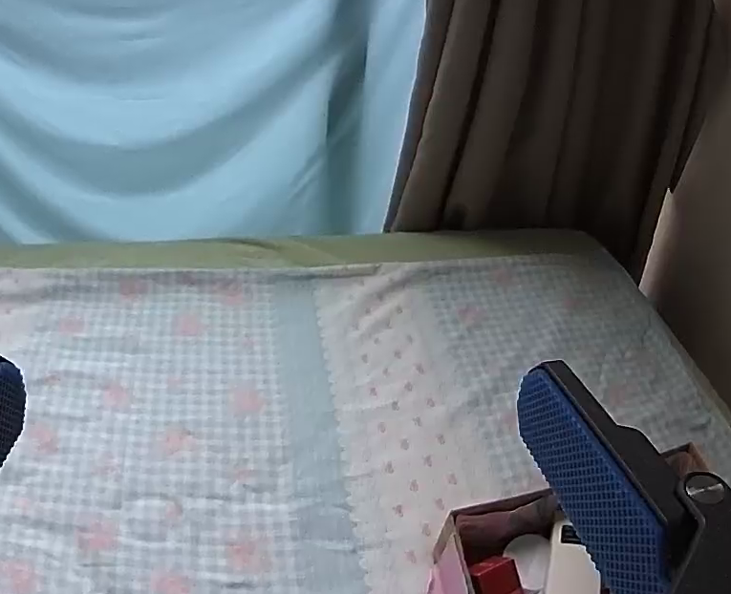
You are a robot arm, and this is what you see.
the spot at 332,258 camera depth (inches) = 39.4
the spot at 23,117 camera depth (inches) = 38.0
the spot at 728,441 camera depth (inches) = 28.5
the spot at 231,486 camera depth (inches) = 25.8
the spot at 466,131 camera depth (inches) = 39.3
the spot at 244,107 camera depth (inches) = 42.4
